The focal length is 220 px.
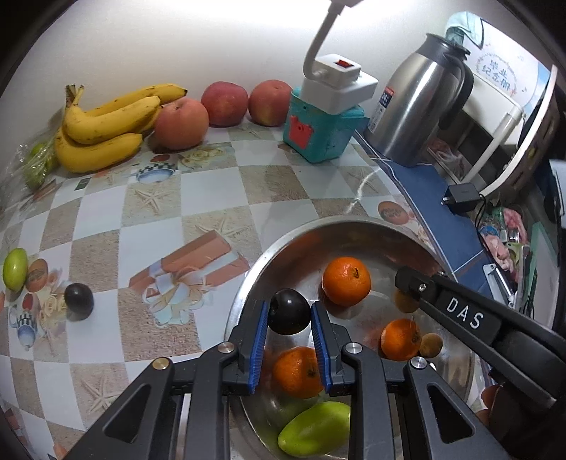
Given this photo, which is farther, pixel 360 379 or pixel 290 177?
pixel 290 177

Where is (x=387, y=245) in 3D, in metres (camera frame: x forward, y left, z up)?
(0.196, -0.098, 0.004)

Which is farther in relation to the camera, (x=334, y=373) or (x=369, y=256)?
(x=369, y=256)

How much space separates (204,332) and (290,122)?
261 mm

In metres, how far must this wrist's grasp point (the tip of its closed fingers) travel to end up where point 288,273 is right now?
0.044

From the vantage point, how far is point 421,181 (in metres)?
0.333

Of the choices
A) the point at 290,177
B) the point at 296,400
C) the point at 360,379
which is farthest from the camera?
the point at 290,177

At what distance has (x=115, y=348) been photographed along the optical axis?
117mm

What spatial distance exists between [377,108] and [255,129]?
0.748 ft

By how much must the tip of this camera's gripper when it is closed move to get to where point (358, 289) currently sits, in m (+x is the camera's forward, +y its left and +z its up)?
(0.025, -0.054, 0.004)

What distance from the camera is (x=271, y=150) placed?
0.879 ft

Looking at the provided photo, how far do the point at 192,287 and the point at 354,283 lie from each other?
0.125 m

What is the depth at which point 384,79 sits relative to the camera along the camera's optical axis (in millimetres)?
355

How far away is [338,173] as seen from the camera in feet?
0.898

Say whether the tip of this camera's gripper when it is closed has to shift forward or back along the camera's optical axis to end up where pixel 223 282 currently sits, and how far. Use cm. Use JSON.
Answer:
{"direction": "forward", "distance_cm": 3.7}

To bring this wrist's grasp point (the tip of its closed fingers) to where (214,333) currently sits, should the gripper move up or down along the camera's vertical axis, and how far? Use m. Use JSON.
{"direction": "down", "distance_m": 0.027}

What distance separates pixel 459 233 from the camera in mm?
287

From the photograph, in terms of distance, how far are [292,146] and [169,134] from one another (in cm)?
16.4

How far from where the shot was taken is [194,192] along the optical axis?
0.672 feet

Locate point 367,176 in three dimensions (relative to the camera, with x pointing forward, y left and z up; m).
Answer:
(0.286, -0.116, 0.106)

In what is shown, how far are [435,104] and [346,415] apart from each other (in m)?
0.425

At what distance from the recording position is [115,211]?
0.565 feet

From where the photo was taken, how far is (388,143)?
0.328m

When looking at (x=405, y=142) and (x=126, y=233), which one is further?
(x=405, y=142)

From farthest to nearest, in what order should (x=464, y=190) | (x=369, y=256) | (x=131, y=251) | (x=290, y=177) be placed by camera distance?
(x=464, y=190) > (x=290, y=177) > (x=369, y=256) > (x=131, y=251)

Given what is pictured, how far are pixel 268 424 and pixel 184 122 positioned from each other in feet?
0.984

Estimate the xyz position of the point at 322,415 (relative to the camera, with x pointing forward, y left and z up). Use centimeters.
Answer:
(10.5, -2.2, -10.4)
